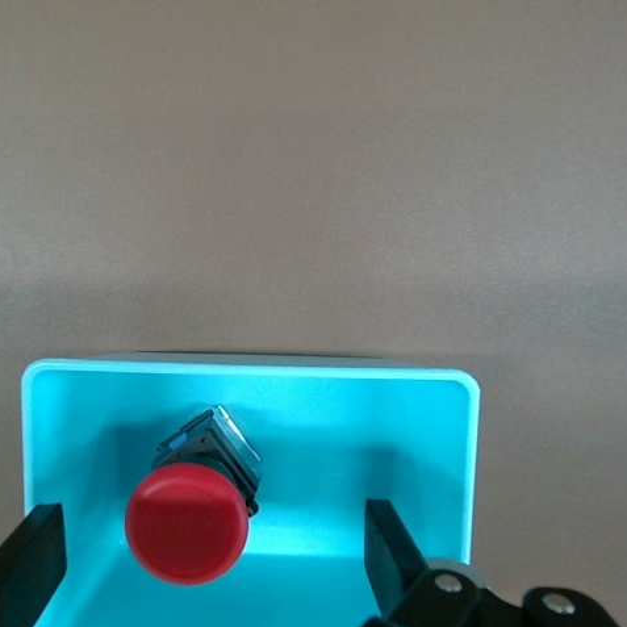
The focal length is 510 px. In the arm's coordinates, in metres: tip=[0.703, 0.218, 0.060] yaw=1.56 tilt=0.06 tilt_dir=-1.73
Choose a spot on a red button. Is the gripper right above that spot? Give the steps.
Red button: at (187, 526)
Going straight down, the gripper lands at: (217, 513)
Offset right in the image ≈ -0.008 m
Offset up in the image ≈ 0.001 m
Image right, in the arm's axes = (cos(yaw), sin(yaw)) = (cos(1.56), sin(1.56)) = (0.011, 1.000)
Image up, in the arm's axes = (-sin(yaw), cos(yaw)) = (-1.000, 0.011)
Move = offset right × image right + offset up × image up = -0.008 × (0.011, 1.000) + 0.001 × (-1.000, 0.011) = (-0.001, -0.008) m
Target = tip + move = (0.703, 0.218) + (-0.001, -0.008) = (0.702, 0.210) m
Distance to move = √((-0.001)² + (-0.008)²) = 0.008 m
Lined up (within 0.02 m)? 0.008 < 0.02, so yes
